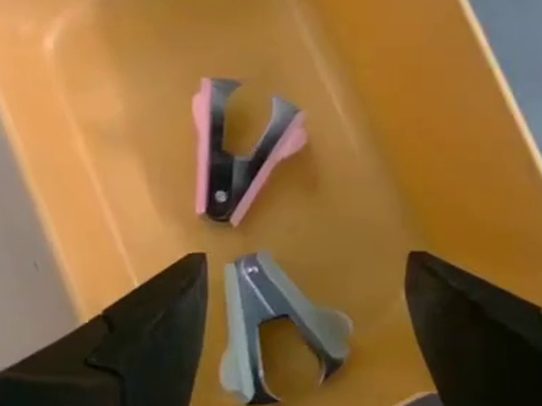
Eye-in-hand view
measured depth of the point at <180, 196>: 19.1 centimetres
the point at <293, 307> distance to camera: 17.5 centimetres
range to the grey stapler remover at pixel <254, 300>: 17.5 centimetres
